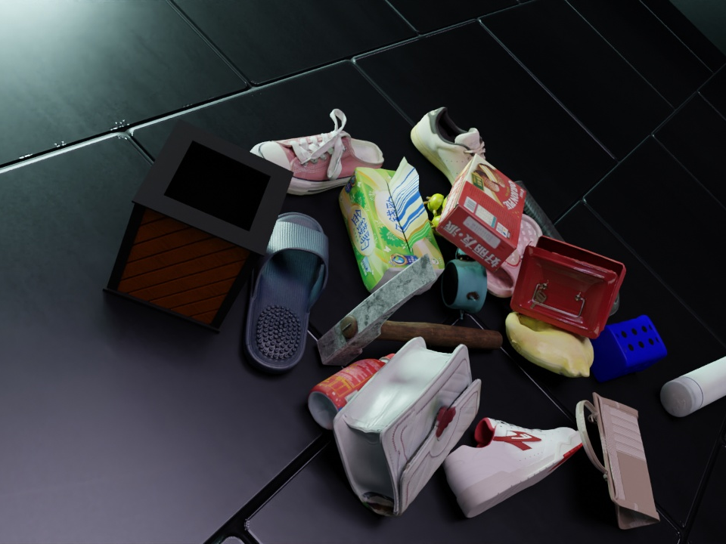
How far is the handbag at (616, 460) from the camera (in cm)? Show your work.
Opposite edges: (595, 392), (623, 529)
Real size parallel to the image plane ≈ 20.3 cm
Size in the image = √((623 − 595)² + (529 − 392)²) = 140 px
Focal length ≈ 690 px
Distance = focal length × real size / size in the image = 690 × 20.3 / 140 = 100.0 cm
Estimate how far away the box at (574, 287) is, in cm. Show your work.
Opposite edges: (521, 264), (616, 299)
Real size parallel to the image plane ≈ 16.8 cm
Size in the image = √((616 − 521)² + (299 − 264)²) = 101 px
Distance = focal length × real size / size in the image = 690 × 16.8 / 101 = 114.8 cm
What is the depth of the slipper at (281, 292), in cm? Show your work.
Opposite edges: (311, 217), (262, 369)
Real size parallel to the image plane ≈ 21.1 cm
Size in the image = √((311 − 262)² + (369 − 217)²) = 160 px
Distance = focal length × real size / size in the image = 690 × 21.1 / 160 = 91.0 cm
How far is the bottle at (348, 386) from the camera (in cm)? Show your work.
Opposite edges: (391, 353), (326, 429)
Real size parallel to the image plane ≈ 12.8 cm
Size in the image = √((391 − 326)² + (429 − 353)²) = 100 px
Distance = focal length × real size / size in the image = 690 × 12.8 / 100 = 88.3 cm
